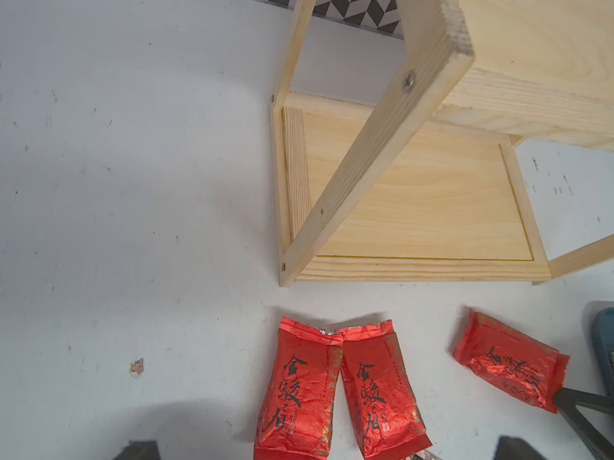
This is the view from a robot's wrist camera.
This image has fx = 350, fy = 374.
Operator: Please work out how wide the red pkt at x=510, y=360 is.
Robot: approximately 5.4 cm
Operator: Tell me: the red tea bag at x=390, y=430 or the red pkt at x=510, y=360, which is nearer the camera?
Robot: the red tea bag
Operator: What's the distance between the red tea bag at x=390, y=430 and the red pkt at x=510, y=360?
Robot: approximately 13.4 cm
